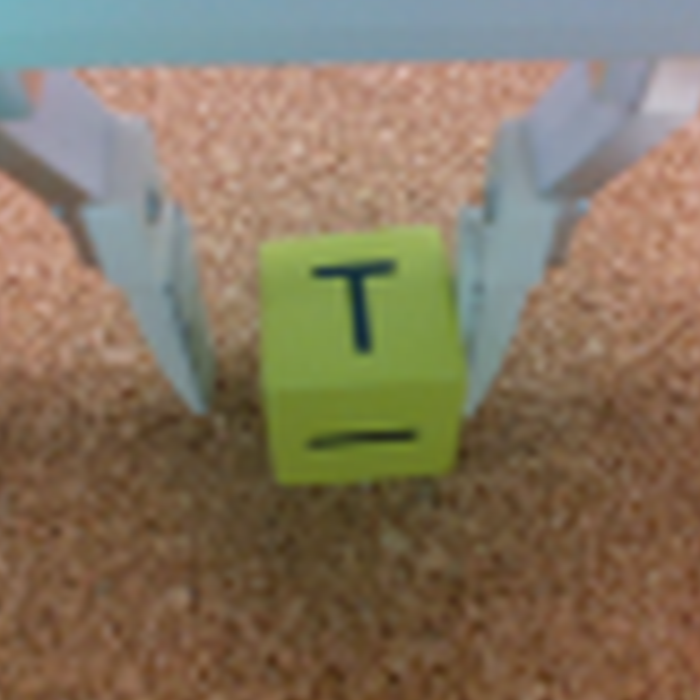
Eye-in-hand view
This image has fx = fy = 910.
Prompt: Camera distance of the yellow block at (358, 358)? Answer in m. Leave out the unit.
Response: 0.165

Prompt: Give me the range from the camera to pixel (280, 427). Answer in m. Leave out the unit.
Response: 0.174

Prompt: Estimate the distance between the camera and pixel (306, 220). Answer in m. Leave out the unit.
Response: 0.217

Prompt: Give me the depth of pixel (401, 306). Answer in m. Leave out the unit.
Response: 0.170

Prompt: Tell me the distance between pixel (229, 557) and the yellow block at (358, 358). Answer in m. Leave out the unit.
Response: 0.043

Prompt: Is the distance from the camera to pixel (56, 375) greater than the distance to pixel (298, 669)?
Response: yes

Prompt: How far off is pixel (531, 453) from whoever took this picture? Answer in m. Leave out the unit.
Response: 0.178

Prompt: the depth at pixel (229, 557)? Answer in m. Leave out the unit.
Response: 0.166

